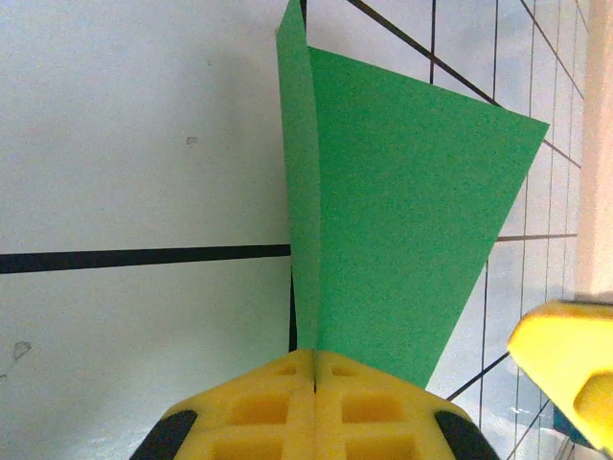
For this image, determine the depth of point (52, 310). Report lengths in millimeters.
81 millimeters

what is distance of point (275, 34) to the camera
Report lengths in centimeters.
12.3 centimeters

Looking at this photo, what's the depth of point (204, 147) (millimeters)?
107 millimeters

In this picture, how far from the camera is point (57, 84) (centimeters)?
8.0 centimeters

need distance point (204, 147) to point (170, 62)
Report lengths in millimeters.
23 millimeters

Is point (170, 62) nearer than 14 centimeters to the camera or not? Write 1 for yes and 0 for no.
1

